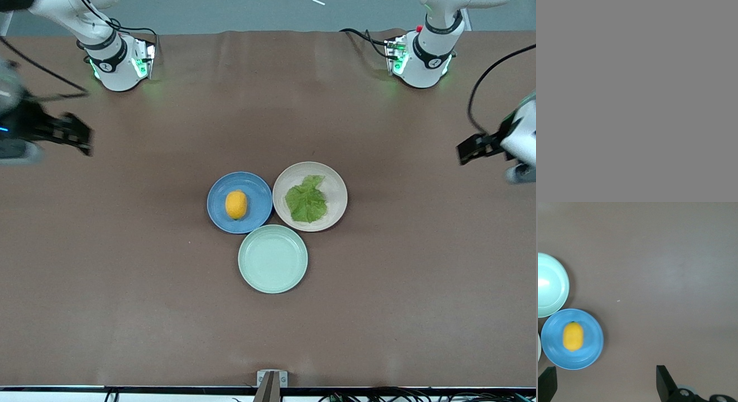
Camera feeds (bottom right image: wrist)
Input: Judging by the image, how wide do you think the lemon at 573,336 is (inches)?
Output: 2.3
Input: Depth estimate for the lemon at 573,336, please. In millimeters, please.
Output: 492
